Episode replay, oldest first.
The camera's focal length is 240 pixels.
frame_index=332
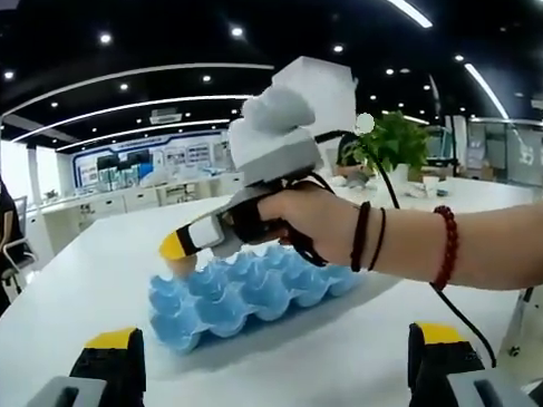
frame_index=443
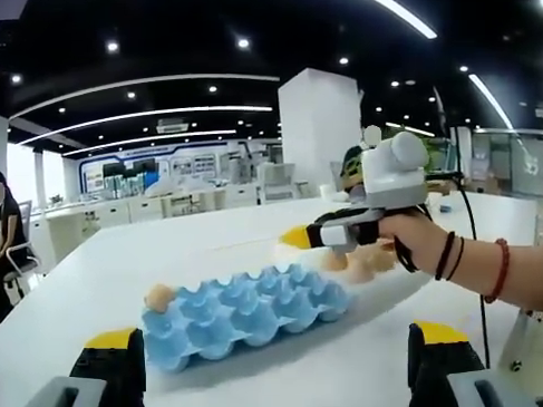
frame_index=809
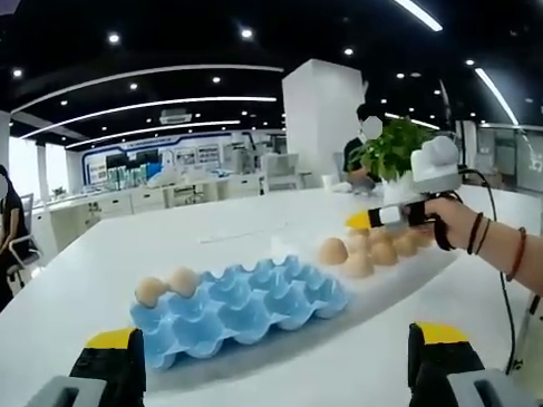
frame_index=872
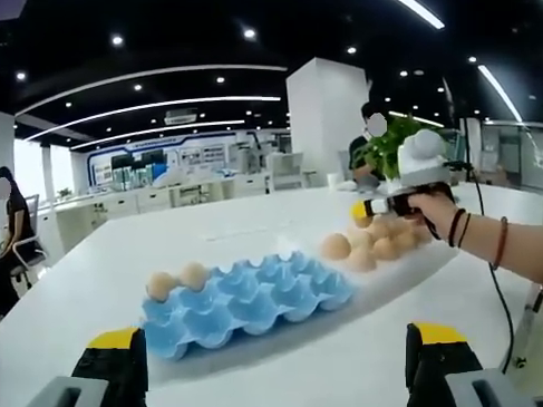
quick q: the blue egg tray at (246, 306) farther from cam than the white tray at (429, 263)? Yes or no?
no

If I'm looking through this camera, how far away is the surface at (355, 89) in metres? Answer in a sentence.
The depth of the surface at (355, 89) is 3.62m.

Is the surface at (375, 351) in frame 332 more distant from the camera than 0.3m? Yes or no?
no

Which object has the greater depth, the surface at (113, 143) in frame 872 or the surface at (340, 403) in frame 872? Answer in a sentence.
In terms of distance to the camera, between the surface at (113, 143) in frame 872 and the surface at (340, 403) in frame 872 the larger belongs to the surface at (113, 143) in frame 872.

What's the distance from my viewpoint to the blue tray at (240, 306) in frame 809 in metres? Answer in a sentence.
From where the picture was taken, the blue tray at (240, 306) in frame 809 is about 0.23m away.

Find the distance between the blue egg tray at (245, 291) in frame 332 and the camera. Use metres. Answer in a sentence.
In camera coordinates, the blue egg tray at (245, 291) in frame 332 has a depth of 0.24m.

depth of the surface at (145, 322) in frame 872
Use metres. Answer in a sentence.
The distance between the camera and the surface at (145, 322) in frame 872 comes out to 0.20m.

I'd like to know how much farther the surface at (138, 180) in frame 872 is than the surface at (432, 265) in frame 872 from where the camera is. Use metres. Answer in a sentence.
The distance from the camera to the surface at (138, 180) in frame 872 exceeds that to the surface at (432, 265) in frame 872 by 4.76m.

